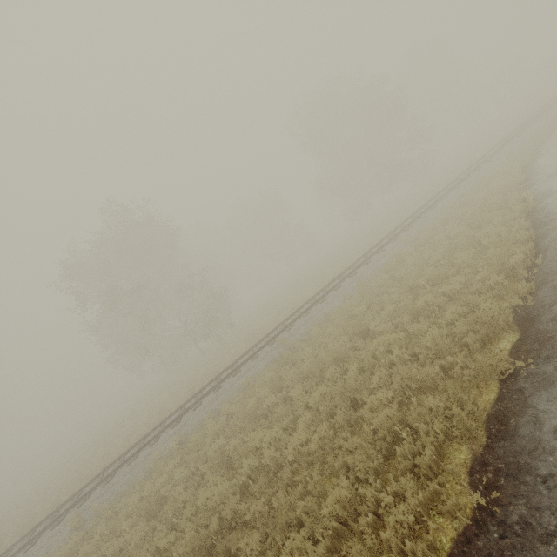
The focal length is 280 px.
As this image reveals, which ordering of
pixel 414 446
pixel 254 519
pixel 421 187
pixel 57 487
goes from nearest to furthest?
pixel 414 446 < pixel 254 519 < pixel 57 487 < pixel 421 187

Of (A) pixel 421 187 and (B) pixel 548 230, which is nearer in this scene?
(B) pixel 548 230

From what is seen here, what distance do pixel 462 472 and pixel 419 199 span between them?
26.8 meters

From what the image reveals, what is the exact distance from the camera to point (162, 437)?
43.7ft

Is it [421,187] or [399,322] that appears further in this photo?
[421,187]

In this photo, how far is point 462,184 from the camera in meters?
18.5

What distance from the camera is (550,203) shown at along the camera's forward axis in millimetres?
10047

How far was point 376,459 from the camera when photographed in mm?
5168

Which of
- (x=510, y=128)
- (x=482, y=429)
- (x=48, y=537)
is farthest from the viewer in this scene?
(x=510, y=128)

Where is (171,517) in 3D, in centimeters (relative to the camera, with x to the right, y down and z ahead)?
(-292, 654, 762)

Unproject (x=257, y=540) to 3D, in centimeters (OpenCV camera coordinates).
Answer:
(-39, 475, 506)

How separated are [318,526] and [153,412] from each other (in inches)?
808

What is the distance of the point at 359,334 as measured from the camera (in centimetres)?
986

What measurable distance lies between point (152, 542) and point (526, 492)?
28.6ft

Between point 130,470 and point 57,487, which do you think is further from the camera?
point 57,487

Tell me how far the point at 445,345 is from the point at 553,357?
1.74 m

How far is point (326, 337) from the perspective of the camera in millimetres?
11602

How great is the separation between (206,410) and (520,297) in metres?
12.5

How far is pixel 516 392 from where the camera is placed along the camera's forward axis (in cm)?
481

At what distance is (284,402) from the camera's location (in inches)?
378
